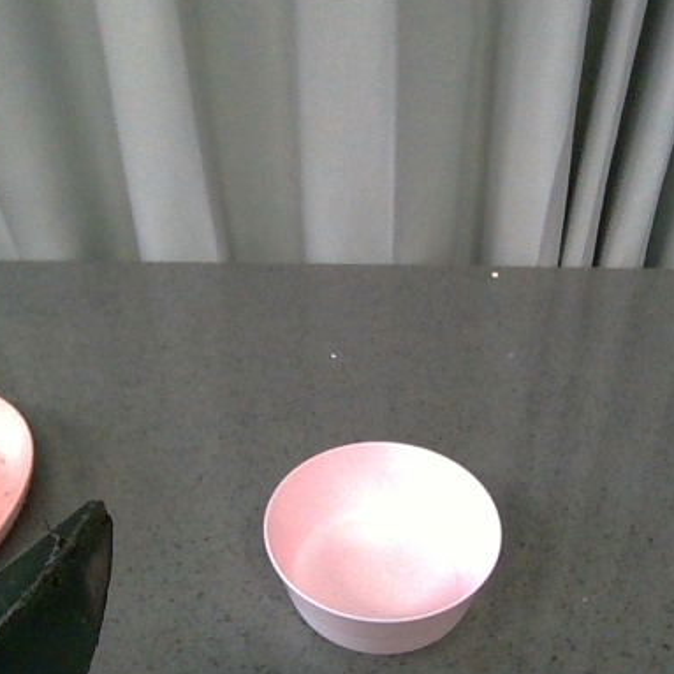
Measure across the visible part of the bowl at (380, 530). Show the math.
Real span ≈ 12.1 cm
Edges: (339, 447), (435, 639)
Span in the image = √((435 - 339)² + (639 - 447)²) = 215 px
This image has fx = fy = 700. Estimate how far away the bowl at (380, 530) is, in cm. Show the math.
Distance = focal length · real span / span in the image = 700 · 12.1 / 215 = 39.4 cm
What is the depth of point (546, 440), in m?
0.488
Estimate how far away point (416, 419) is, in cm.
50.9
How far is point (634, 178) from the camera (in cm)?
63.8
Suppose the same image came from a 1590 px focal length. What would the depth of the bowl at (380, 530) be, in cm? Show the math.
Distance = focal length · real span / span in the image = 1590 · 12.1 / 215 = 89.5 cm
